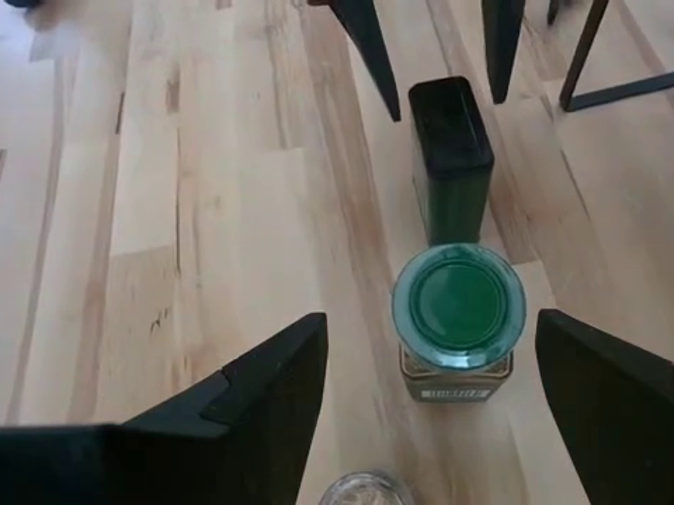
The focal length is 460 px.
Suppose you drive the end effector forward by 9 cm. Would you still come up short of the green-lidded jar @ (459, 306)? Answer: No.
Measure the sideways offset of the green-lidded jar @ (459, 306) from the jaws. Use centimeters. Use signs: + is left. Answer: -1.2
